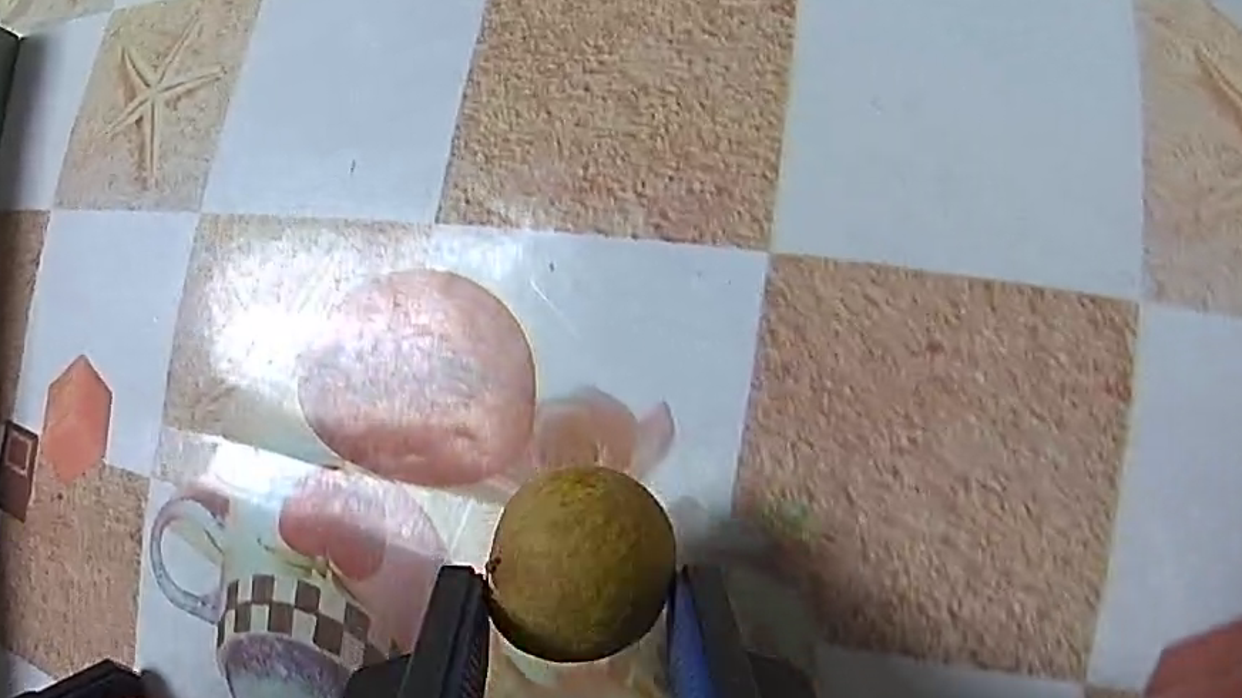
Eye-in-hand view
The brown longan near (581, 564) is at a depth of 11.0 cm.
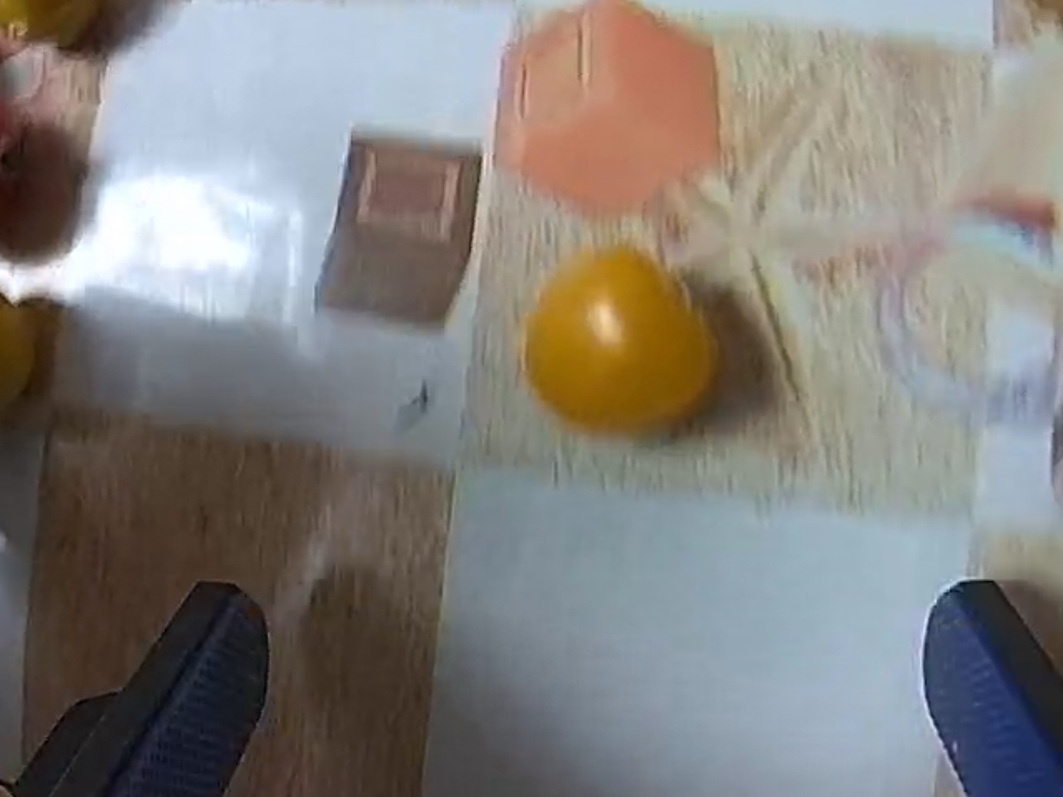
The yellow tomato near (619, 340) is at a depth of 11.4 cm.
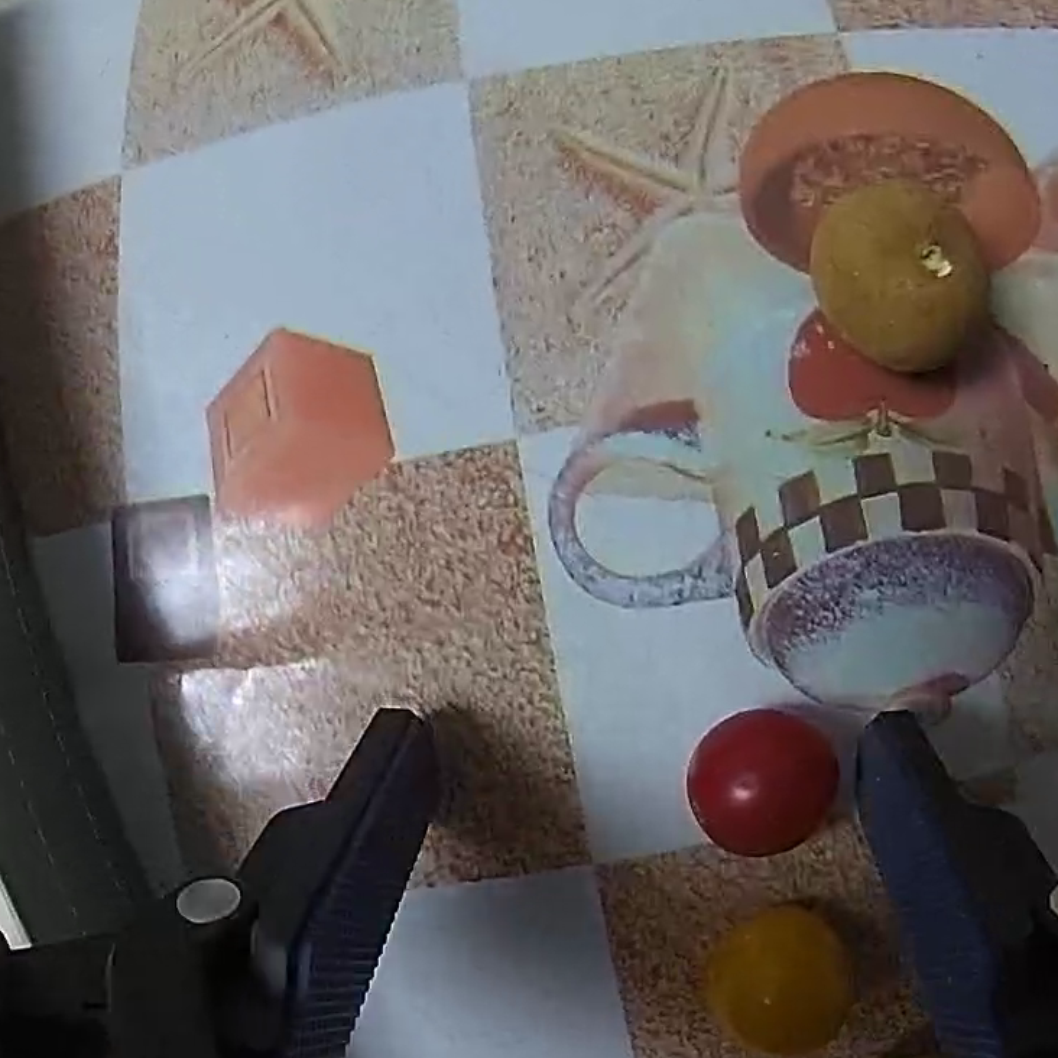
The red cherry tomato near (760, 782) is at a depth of 11.1 cm.
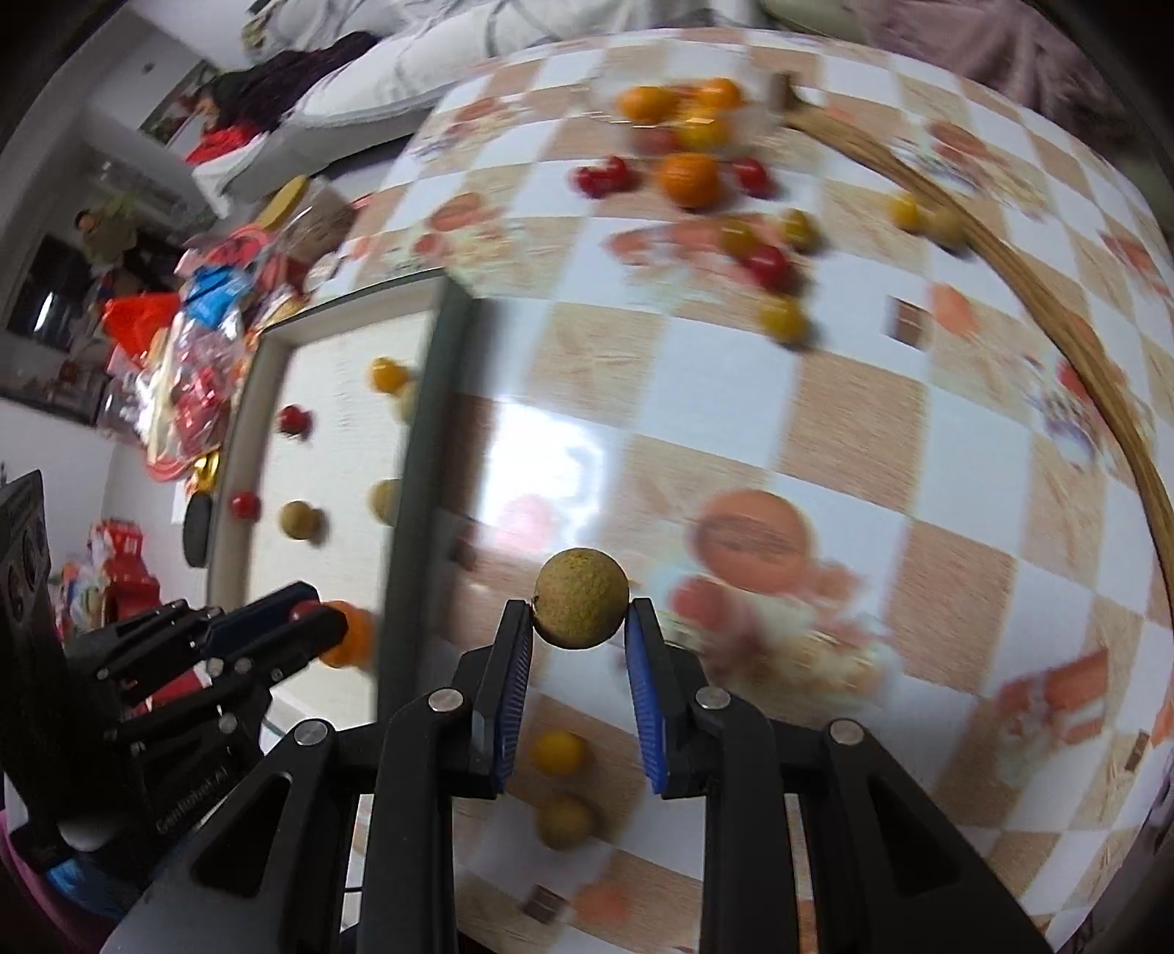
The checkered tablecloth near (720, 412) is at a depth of 19.1 cm.
